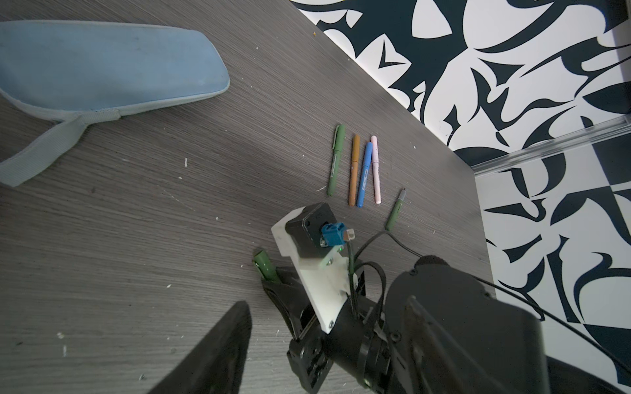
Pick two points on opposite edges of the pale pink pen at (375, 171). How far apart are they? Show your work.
True size ≈ 14.3 cm
Edge pixels: (373, 135), (378, 204)
Size in the image = √((378 - 373)² + (204 - 135)²) = 69 px
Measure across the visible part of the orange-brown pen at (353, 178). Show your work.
True size ≈ 14.2 cm
Edge pixels: (351, 206), (357, 134)
Size in the image = √((357 - 351)² + (206 - 134)²) = 72 px
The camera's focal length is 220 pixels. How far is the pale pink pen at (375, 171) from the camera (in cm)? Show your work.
Distance = focal length · true size / size in the image = 220 · 14.3 / 69 = 45.6 cm
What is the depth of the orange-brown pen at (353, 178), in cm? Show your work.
Distance = focal length · true size / size in the image = 220 · 14.2 / 72 = 43.4 cm
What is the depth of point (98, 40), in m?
0.188
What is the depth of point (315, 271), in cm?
17.3
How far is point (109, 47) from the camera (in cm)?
19.3
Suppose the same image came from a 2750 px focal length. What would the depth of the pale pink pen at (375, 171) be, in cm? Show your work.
Distance = focal length · true size / size in the image = 2750 · 14.3 / 69 = 569.9 cm
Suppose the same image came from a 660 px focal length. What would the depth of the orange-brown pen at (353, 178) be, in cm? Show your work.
Distance = focal length · true size / size in the image = 660 · 14.2 / 72 = 130.2 cm
